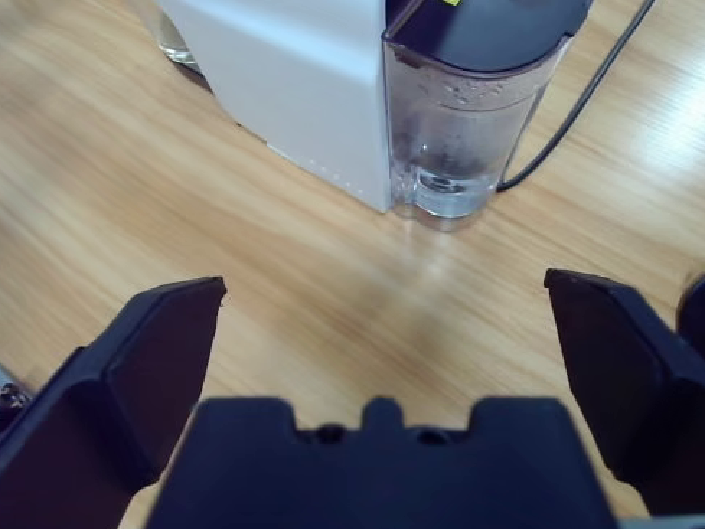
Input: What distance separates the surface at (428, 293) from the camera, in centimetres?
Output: 32.8 centimetres.
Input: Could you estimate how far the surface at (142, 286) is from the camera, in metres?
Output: 0.356 metres.
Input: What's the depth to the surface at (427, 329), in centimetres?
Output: 31.8 centimetres.
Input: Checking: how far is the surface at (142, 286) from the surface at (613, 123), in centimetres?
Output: 41.5 centimetres.
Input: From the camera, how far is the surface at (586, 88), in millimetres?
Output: 374 millimetres.
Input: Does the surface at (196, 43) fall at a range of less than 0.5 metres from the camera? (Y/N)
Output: Y.
